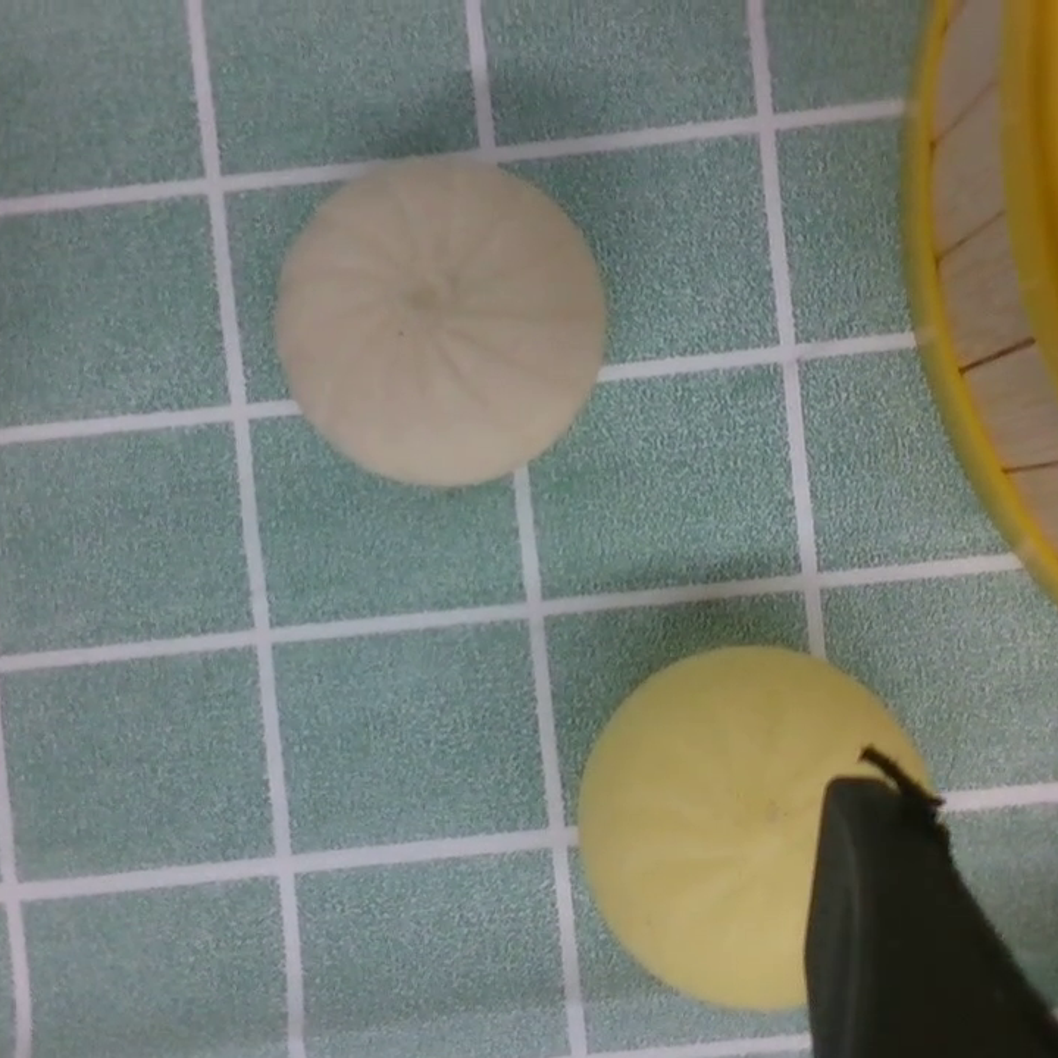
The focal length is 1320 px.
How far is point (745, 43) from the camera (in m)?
0.22
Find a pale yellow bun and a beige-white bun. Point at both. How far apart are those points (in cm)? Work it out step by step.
Pale yellow bun: pixel (722, 823), depth ≈ 18.7 cm
Beige-white bun: pixel (440, 319), depth ≈ 19.0 cm
Difference across the image ≈ 8.2 cm
Depth difference = 19.0 - 18.7 = 0.3 cm
Total distance = √(difference across the image² + depth difference²) = √(8.2² + 0.3²) = 8.2 cm
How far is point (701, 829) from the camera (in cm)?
18.8
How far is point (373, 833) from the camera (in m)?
0.22
